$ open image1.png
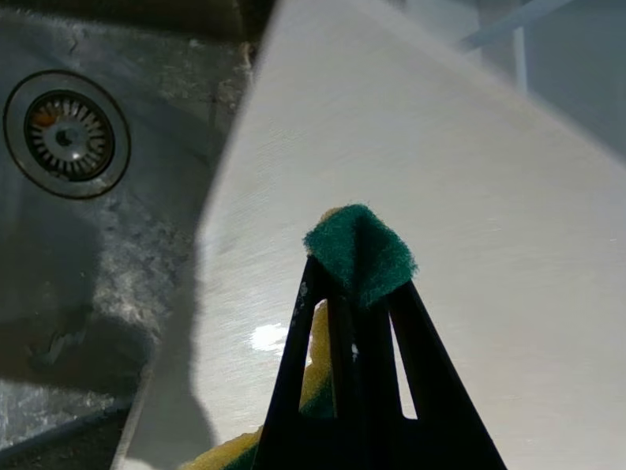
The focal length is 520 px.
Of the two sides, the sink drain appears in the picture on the left.
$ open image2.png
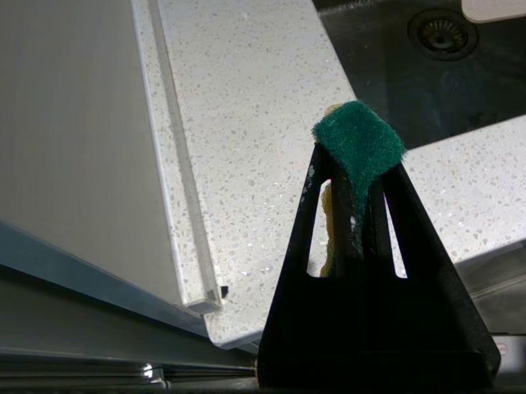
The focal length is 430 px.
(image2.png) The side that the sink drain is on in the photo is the right.
